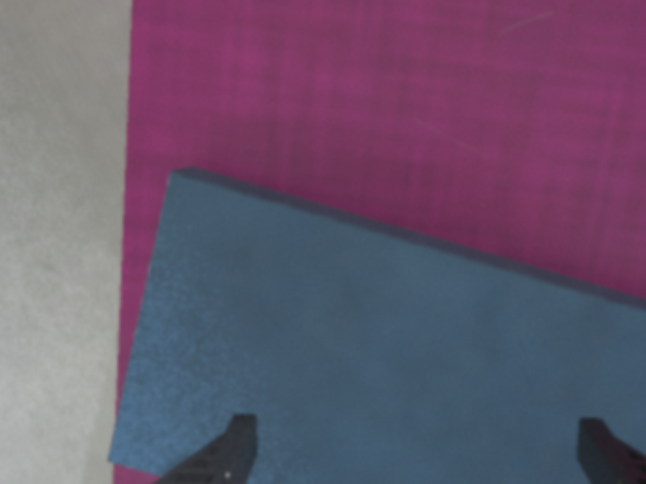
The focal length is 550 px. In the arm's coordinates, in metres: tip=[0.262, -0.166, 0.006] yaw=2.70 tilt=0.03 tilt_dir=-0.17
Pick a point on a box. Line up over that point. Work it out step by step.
Box: pixel (413, 375)
Going straight down, the gripper lands at: (414, 392)
Error right in the picture ~ -0.001 m
Error up in the picture ~ 0.006 m
Picture right, in the arm's axes = (cos(yaw), sin(yaw)) = (cos(2.70), sin(2.70)) = (-0.904, 0.427)
Picture up, in the arm's axes = (-sin(yaw), cos(yaw)) = (-0.427, -0.904)
Move = error right * picture right + error up * picture up = -0.001 * (-0.904, 0.427) + 0.006 * (-0.427, -0.904) = (-0.002, -0.006) m
Target = tip + move = (0.262, -0.166) + (-0.002, -0.006) = (0.260, -0.172) m
Length of the move = sqrt((-0.002)**2 + (-0.006)**2) = 0.006 m
Lined up already (within 0.02 m)? 0.006 < 0.02, so yes
